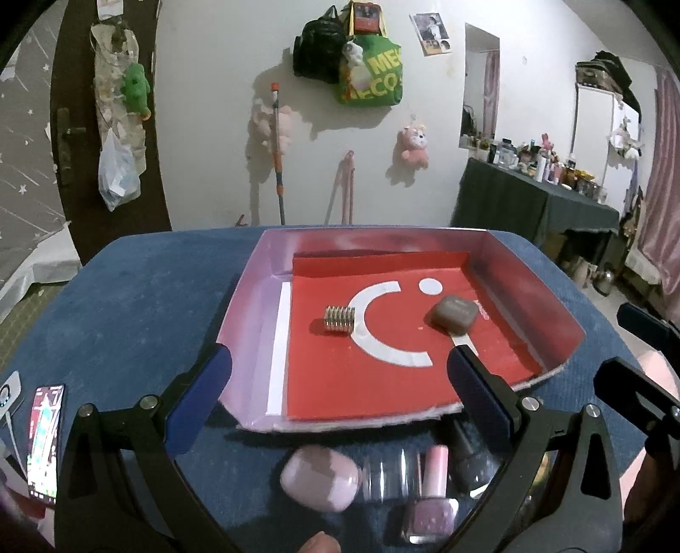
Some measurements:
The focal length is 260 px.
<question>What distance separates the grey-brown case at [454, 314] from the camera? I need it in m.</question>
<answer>Around 0.265 metres.</answer>
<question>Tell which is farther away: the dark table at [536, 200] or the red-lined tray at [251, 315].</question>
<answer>The dark table.</answer>
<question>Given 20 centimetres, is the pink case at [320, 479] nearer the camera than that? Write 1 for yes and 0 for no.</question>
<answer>1</answer>
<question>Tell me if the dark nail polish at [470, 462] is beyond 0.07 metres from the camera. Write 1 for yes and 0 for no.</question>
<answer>1</answer>
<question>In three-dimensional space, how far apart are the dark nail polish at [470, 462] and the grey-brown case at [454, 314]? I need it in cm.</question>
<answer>Around 16.3 centimetres.</answer>
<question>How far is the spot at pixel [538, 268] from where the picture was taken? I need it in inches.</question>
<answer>Around 15.2 inches.</answer>
